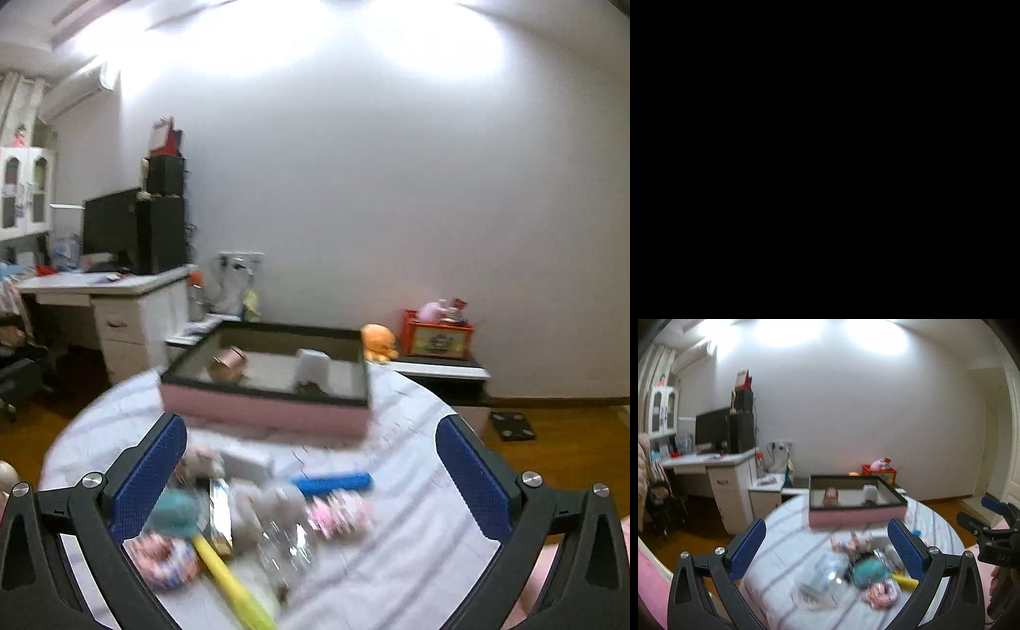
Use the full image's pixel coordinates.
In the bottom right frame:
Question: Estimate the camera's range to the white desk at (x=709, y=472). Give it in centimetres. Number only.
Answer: 91

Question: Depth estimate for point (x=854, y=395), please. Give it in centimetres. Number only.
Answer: 132

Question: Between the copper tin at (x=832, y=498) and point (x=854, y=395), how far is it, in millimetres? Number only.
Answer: 1284

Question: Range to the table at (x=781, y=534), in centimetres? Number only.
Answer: 32

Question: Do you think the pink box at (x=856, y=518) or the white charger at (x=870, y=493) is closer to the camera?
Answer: pink box

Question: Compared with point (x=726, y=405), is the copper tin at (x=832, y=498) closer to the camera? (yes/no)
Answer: yes

